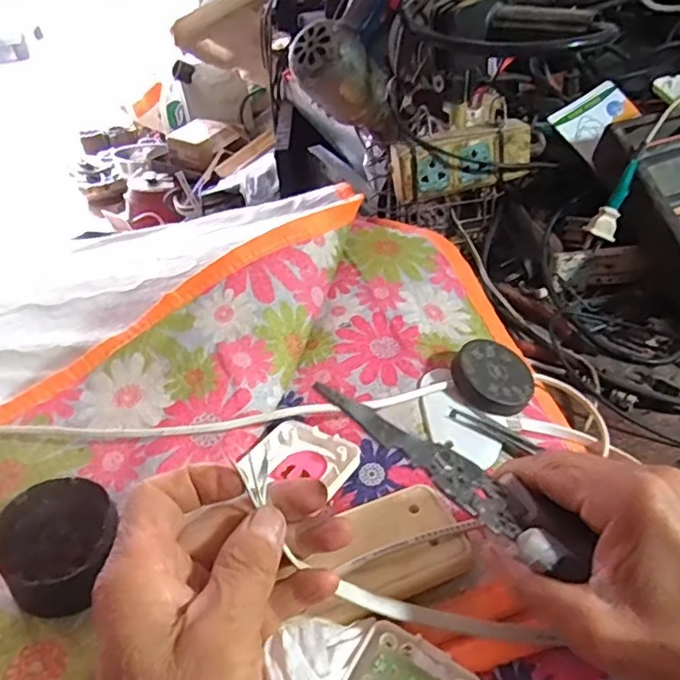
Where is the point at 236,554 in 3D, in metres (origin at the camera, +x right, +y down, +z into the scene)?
(-0.041, 0.086, 0.236)

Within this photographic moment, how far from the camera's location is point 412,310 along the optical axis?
0.48 meters

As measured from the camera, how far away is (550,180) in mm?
641

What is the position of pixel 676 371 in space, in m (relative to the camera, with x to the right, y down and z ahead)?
(0.287, 0.027, 0.503)

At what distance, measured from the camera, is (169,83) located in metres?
2.61

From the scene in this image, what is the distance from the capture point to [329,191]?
67.6 cm

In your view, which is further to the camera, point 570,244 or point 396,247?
point 570,244

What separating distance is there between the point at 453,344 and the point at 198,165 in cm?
188.3

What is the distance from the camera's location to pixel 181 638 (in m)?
0.21

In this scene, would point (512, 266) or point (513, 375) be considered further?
point (512, 266)

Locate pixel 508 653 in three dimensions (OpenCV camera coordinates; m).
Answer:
(0.084, 0.156, 0.293)

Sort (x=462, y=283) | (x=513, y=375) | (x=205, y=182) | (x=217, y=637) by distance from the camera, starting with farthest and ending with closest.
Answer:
(x=205, y=182), (x=462, y=283), (x=513, y=375), (x=217, y=637)

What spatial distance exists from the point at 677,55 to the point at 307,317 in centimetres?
66.3

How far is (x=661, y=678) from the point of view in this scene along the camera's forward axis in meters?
0.23

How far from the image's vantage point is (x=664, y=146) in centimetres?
56.5

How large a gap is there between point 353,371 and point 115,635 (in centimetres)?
25.6

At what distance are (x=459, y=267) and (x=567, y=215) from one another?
173 mm

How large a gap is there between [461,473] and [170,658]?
14.1 cm

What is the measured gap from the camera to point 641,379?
1.576 feet

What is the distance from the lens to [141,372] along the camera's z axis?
40.3 cm

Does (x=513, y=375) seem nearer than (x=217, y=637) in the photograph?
No

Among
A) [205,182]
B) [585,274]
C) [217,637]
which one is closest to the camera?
[217,637]

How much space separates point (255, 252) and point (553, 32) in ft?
1.06
